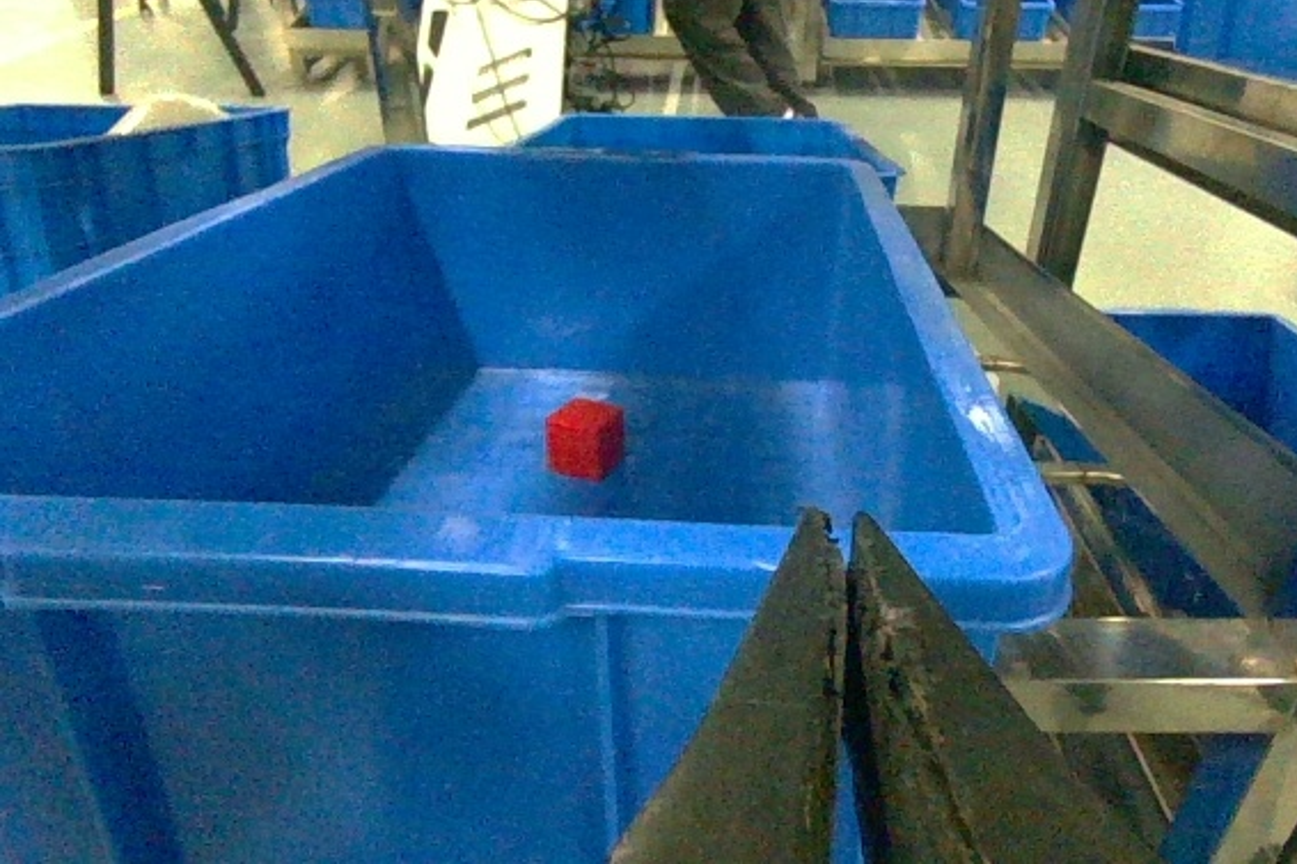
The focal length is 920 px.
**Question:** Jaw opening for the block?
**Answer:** Roughly 1.9in.

